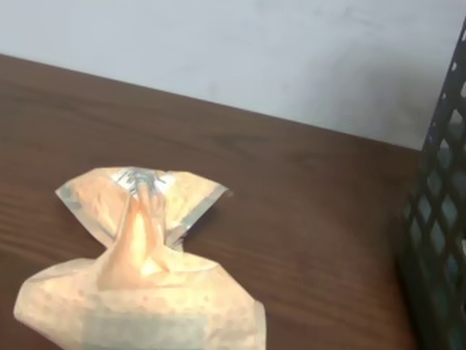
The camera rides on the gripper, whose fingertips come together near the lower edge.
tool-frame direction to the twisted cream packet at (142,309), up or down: down
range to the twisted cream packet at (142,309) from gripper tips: 0.172 metres
